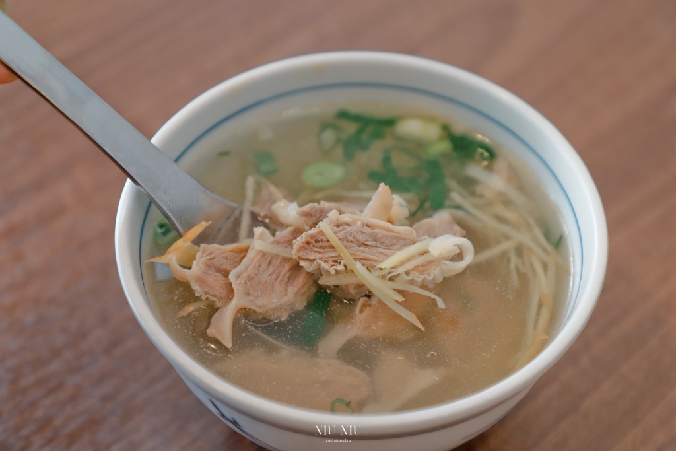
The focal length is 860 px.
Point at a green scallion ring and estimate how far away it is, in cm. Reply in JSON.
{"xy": [323, 173], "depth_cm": 24.1}
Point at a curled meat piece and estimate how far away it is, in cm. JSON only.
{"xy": [378, 253], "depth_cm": 20.8}
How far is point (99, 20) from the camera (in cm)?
30.1
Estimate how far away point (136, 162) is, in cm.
20.4
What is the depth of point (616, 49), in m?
0.297
